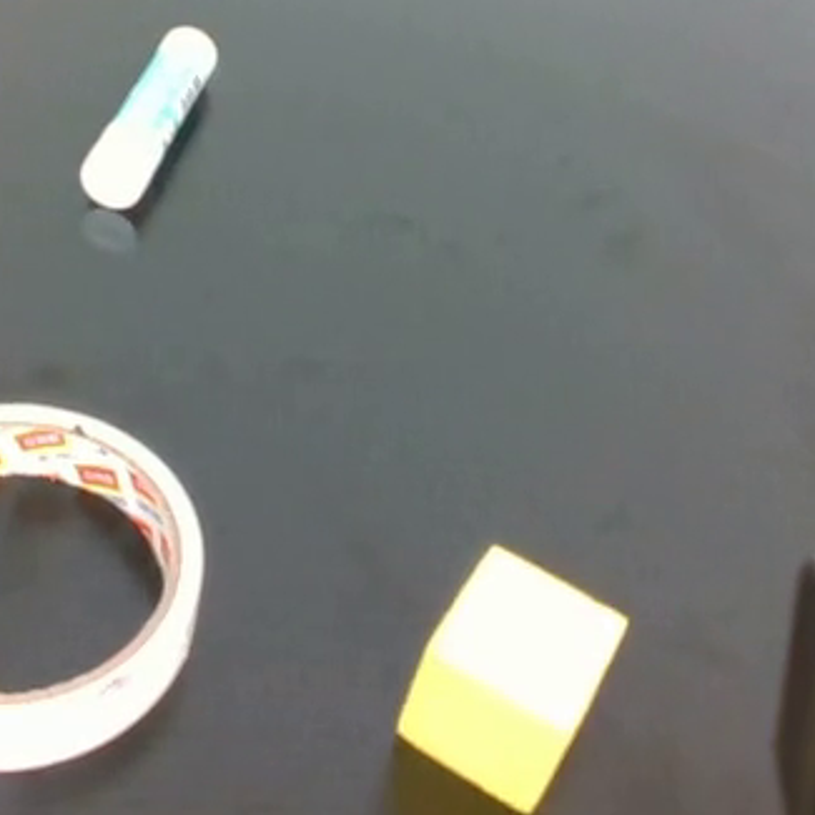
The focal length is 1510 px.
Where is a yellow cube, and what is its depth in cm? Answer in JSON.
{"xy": [510, 678], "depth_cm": 32.7}
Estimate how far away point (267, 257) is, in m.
0.48
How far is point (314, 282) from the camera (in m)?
0.48
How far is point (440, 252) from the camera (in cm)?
49.7
